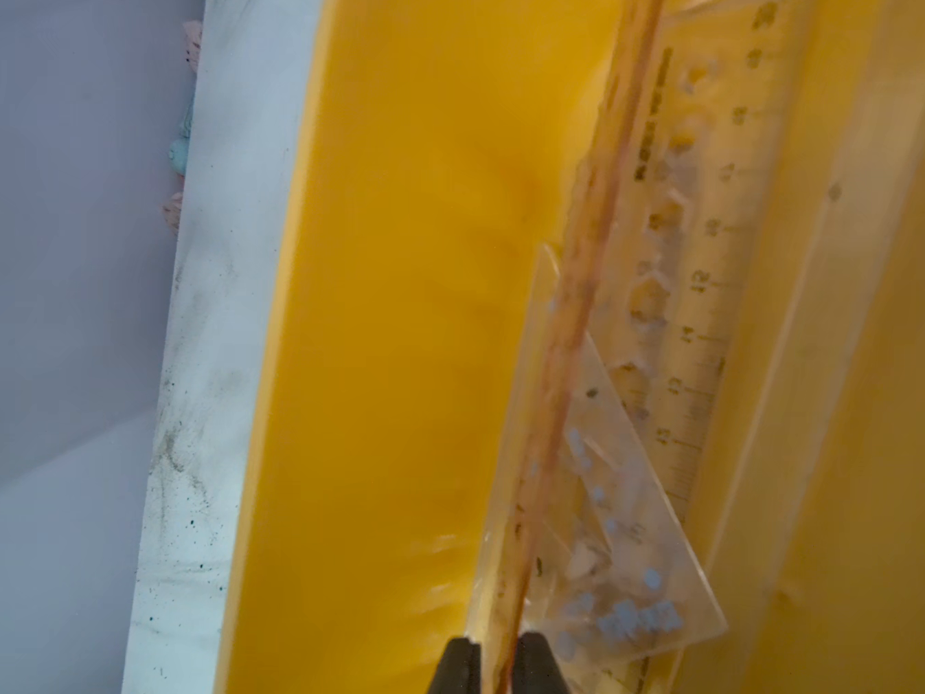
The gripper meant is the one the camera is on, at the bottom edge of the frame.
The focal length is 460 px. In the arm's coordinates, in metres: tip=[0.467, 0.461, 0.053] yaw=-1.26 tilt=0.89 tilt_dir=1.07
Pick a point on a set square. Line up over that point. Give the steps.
Set square: pixel (617, 528)
Spot straight below the gripper: (544, 636)
Gap right in the picture ≈ 0.020 m
Gap up in the picture ≈ 0.025 m
Picture right, in the arm's axes = (cos(yaw), sin(yaw)) = (cos(-1.26), sin(-1.26)) = (0.306, -0.952)
Picture up, in the arm's axes = (-sin(yaw), cos(yaw)) = (0.952, 0.306)
Move = gap right · picture right + gap up · picture up = 0.020 · (0.306, -0.952) + 0.025 · (0.952, 0.306) = (0.030, -0.011) m
Target = tip + move = (0.467, 0.461) + (0.030, -0.011) = (0.497, 0.450) m
Length of the move = √(0.030² + (-0.011)²) = 0.032 m
Already lined up (within 0.02 m)? 0.032 ≥ 0.02, so no
